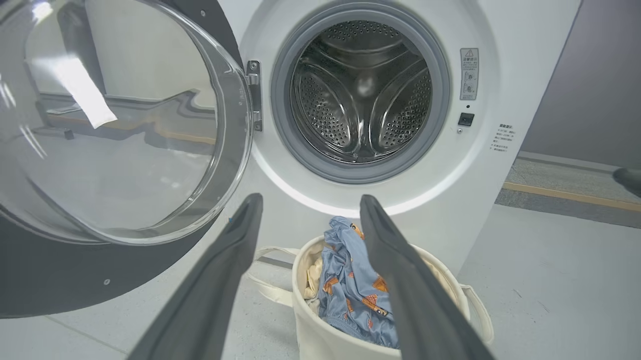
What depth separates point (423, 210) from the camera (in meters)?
0.516

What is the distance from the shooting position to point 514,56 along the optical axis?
35.8 centimetres

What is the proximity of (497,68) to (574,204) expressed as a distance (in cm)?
111.6

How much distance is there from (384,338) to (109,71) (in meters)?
0.542

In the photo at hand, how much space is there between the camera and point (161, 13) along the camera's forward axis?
281 millimetres

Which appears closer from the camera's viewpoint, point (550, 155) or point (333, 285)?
point (333, 285)

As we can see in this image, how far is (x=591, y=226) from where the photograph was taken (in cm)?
98.0

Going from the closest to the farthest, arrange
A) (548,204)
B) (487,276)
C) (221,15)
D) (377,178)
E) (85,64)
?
(85,64)
(221,15)
(377,178)
(487,276)
(548,204)

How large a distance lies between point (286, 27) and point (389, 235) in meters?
0.463

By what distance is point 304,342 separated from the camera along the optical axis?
0.427 metres

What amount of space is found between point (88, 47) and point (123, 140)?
0.334 ft

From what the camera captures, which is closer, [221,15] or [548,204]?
[221,15]

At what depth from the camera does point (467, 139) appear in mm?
445

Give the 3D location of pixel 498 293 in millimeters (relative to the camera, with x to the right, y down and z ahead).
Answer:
(510, 341, 685)

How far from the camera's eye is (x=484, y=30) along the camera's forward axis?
35.9 cm

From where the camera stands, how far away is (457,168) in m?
0.471

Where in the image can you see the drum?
(360, 95)

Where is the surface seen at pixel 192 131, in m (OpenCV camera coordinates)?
(-0.191, -0.065, 0.369)
